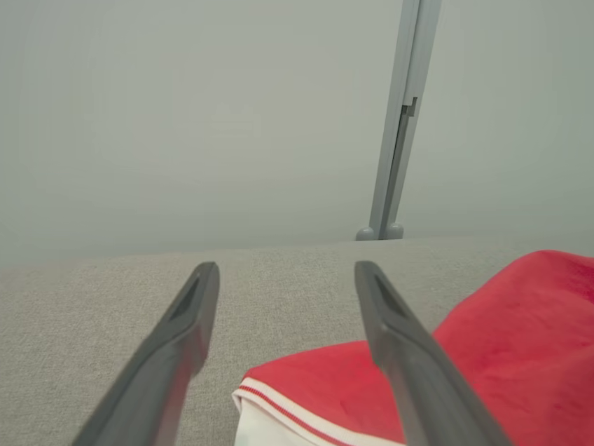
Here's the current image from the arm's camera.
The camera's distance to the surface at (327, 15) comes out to 56.7cm.
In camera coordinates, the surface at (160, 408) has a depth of 6.1cm.
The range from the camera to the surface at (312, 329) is 27.3cm.
